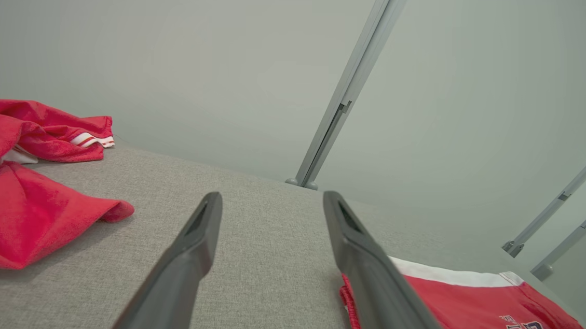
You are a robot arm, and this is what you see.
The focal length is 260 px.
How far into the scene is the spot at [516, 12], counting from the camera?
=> Around 62 cm.
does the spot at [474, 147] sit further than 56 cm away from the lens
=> Yes.
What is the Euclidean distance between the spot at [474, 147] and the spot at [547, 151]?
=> Around 29 cm.
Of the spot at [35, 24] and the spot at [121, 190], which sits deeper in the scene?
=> The spot at [35, 24].
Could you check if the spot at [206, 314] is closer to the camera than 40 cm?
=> Yes.
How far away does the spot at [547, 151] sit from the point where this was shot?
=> Around 86 cm.
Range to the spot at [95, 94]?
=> Around 54 cm.
